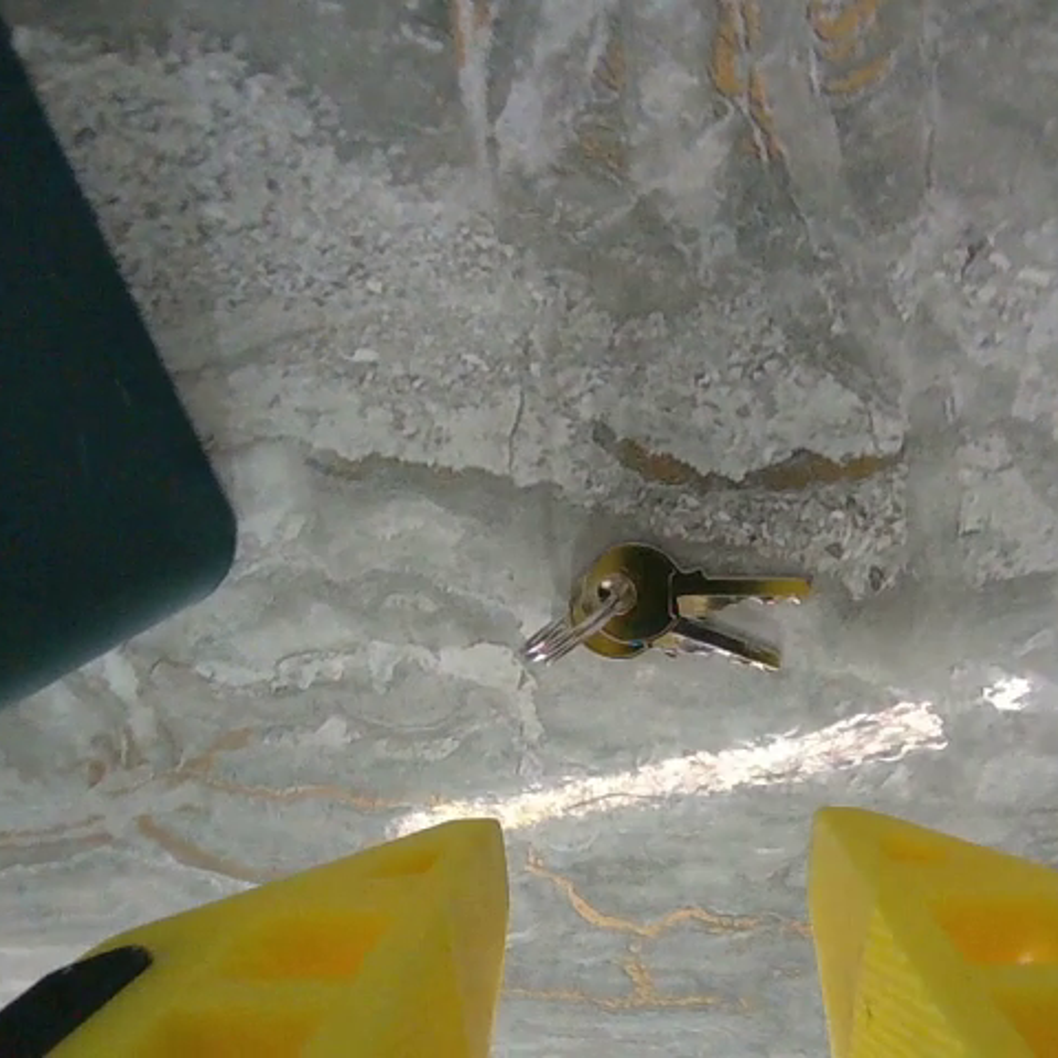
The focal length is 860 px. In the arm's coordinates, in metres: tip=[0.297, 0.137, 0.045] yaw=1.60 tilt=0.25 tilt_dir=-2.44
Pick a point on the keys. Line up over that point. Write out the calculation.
Keys: at (642, 602)
Where the gripper would land: (691, 717)
Error right in the image ≈ -0.006 m
Error up in the image ≈ 0.018 m
Image right, in the arm's axes = (cos(yaw), sin(yaw)) = (cos(1.60), sin(1.60)) = (-0.029, 1.000)
Image up, in the arm's axes = (-sin(yaw), cos(yaw)) = (-1.000, -0.029)
Move = error right * image right + error up * image up = -0.006 * (-0.029, 1.000) + 0.018 * (-1.000, -0.029) = (-0.018, -0.007) m
Target = tip + move = (0.297, 0.137) + (-0.018, -0.007) = (0.279, 0.130) m
Distance to move = sqrt((-0.018)^2 + (-0.007)^2) = 0.019 m
Lined up before moving (within 0.02 m)? 0.019 < 0.02, so yes
